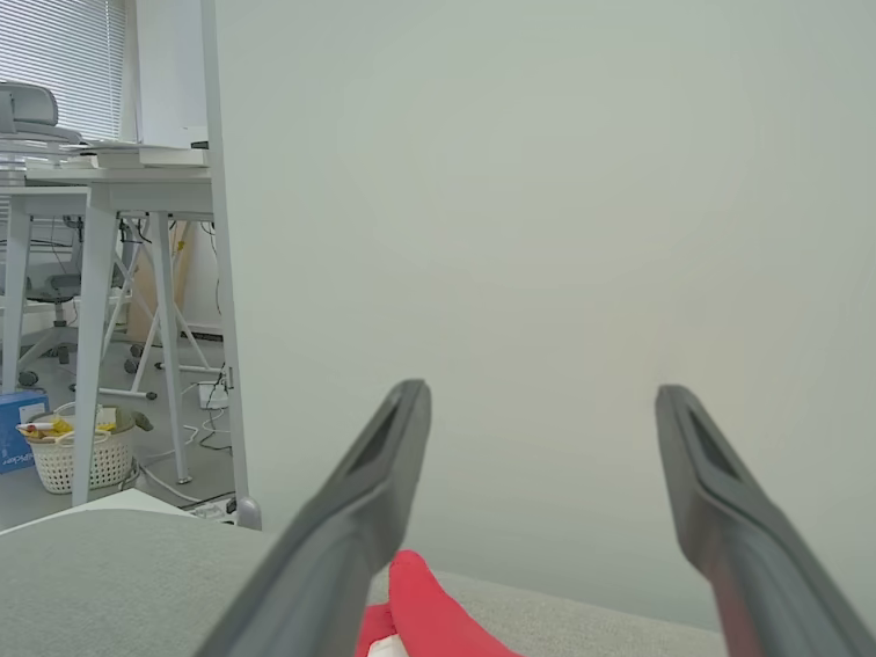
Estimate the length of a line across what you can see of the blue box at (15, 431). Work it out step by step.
Actual size ≈ 21.3 cm
Edges: (9, 394), (21, 468)
Size in the image = √((21 − 9)² + (468 − 394)²) = 75 px
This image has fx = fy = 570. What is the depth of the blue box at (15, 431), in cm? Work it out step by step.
Depth = focal length × actual size ÷ size in the image = 570 × 21.3 ÷ 75 = 161.9 cm
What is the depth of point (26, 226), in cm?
159.6
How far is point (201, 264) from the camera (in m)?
2.96
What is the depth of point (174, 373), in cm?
151.2
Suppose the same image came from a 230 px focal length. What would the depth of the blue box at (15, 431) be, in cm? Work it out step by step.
Depth = focal length × actual size ÷ size in the image = 230 × 21.3 ÷ 75 = 65.3 cm
